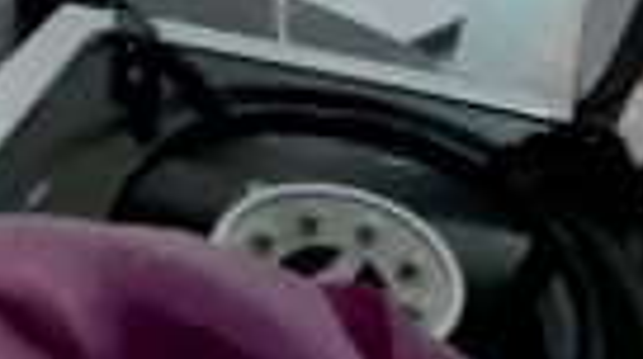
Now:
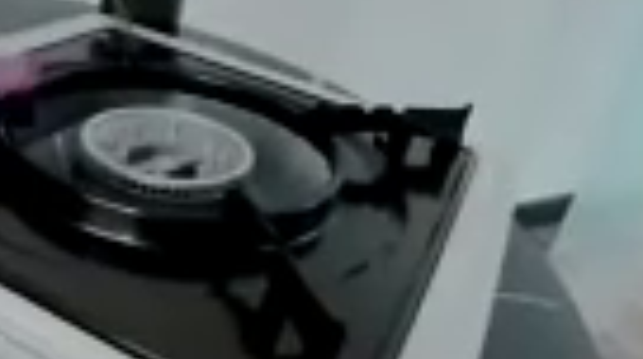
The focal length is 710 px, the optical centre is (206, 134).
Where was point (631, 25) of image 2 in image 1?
out of view
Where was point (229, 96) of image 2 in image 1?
[345, 127]
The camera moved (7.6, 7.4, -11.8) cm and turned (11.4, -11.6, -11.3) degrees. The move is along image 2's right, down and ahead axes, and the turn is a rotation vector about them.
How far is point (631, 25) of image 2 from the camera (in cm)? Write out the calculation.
In image 1: out of view, so can't triangulate
Depth ≈ 182.1 cm
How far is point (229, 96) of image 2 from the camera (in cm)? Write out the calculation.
In image 1: (345, 127)
Lens distortion: small
Corrected for the turn = (345, 127) rotated by (-11.4, 11.6, 11.3) degrees = (491, 319)
Shift in x = 491 − 229 = 262 px
Pixels from centre = 491 − 206 = 285 px
Depth = (focal length × move right − pixels from centre × move ahead) ÷ shift = (710 × 7.6 − 285 × (-11.8)) ÷ 262 = (5396 − (-3363)) ÷ 262 = 8759 ÷ 262 = 33.4 cm
